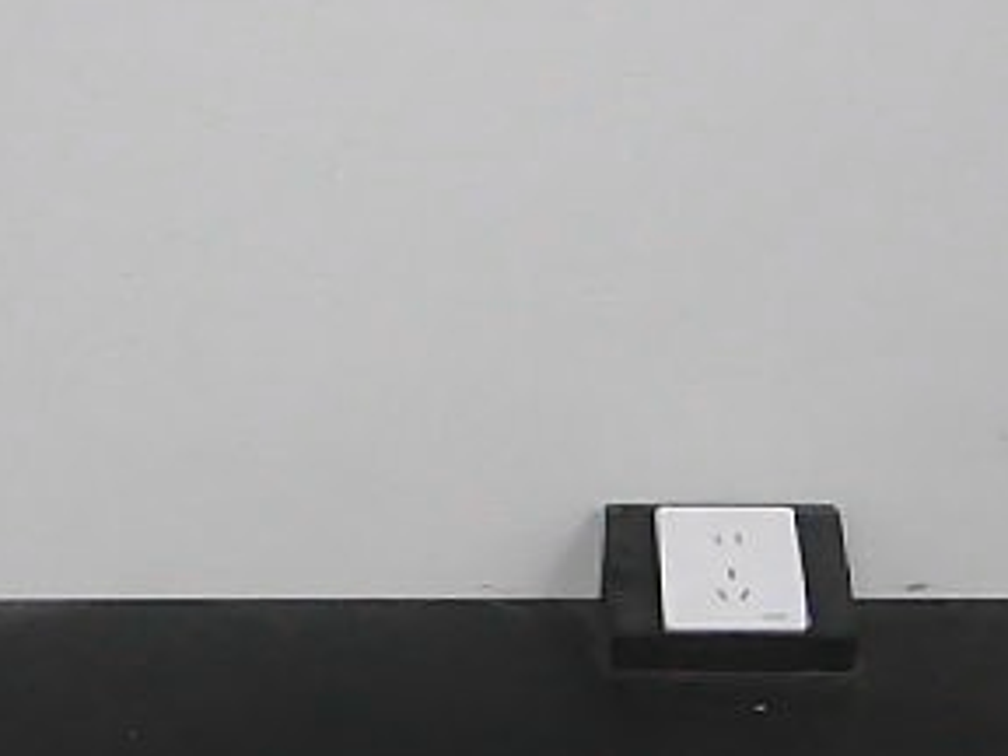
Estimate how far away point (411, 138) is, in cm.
98.2
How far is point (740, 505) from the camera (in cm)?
106.4
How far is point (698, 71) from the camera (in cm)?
96.6
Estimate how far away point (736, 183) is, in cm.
99.3
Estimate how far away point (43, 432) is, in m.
1.05
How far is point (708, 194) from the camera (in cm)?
99.6
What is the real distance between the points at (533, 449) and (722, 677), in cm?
18.3
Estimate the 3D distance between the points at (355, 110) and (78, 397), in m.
0.24
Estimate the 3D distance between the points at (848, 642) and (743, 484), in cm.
12.0
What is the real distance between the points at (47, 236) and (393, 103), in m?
0.22
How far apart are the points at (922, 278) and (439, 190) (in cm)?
28.9
